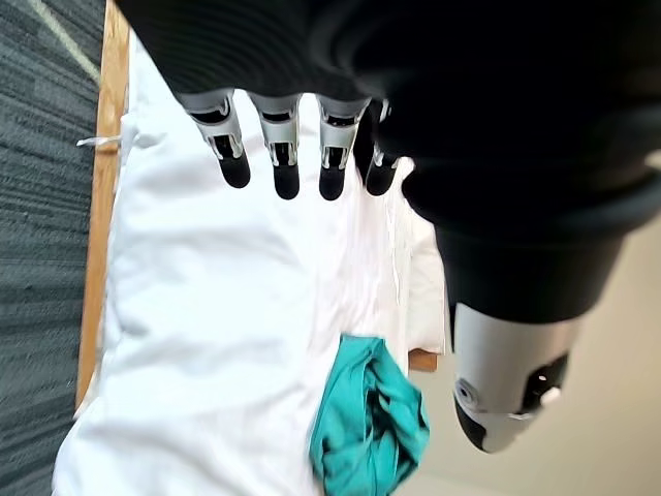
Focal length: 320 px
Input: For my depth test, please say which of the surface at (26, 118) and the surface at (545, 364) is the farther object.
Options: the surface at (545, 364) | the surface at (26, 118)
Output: the surface at (26, 118)
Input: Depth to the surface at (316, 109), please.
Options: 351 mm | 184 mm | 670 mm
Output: 351 mm
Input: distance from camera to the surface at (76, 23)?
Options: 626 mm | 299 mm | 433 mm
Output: 626 mm
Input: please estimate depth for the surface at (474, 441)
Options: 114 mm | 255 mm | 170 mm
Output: 114 mm
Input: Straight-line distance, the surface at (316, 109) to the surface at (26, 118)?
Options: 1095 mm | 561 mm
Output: 561 mm
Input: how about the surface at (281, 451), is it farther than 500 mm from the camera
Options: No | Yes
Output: No
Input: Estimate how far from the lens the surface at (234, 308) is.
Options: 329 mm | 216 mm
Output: 329 mm
